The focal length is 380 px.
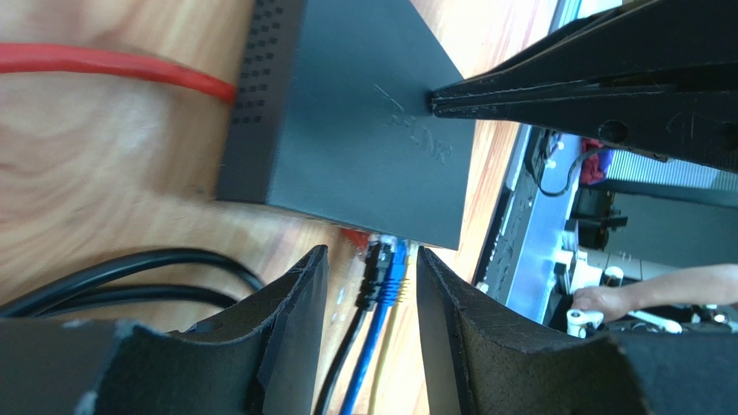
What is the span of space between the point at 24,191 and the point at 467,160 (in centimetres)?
20.1

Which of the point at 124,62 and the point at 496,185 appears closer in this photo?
the point at 124,62

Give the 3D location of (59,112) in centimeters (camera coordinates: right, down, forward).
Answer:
(-7.6, -2.4, 9.0)

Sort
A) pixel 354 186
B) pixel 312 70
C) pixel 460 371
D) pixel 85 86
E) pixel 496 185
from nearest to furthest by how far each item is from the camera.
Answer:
pixel 460 371 < pixel 85 86 < pixel 312 70 < pixel 354 186 < pixel 496 185

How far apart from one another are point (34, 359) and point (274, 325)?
47mm

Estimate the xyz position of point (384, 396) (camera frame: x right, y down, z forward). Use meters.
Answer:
(0.008, 0.132, 0.265)

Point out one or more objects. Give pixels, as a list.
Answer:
- red cable (112, 64)

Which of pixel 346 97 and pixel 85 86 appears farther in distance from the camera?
pixel 346 97

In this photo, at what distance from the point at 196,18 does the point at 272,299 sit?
88 mm

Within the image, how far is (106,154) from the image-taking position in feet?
0.326

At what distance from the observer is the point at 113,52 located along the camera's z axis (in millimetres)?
96

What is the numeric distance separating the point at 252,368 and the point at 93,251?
0.075 metres

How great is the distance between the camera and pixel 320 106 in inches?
4.75

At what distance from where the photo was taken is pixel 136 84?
102mm

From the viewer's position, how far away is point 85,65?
9.0 cm

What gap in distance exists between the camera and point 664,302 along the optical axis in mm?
865

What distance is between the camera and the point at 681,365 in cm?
3.1

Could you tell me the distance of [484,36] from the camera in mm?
300
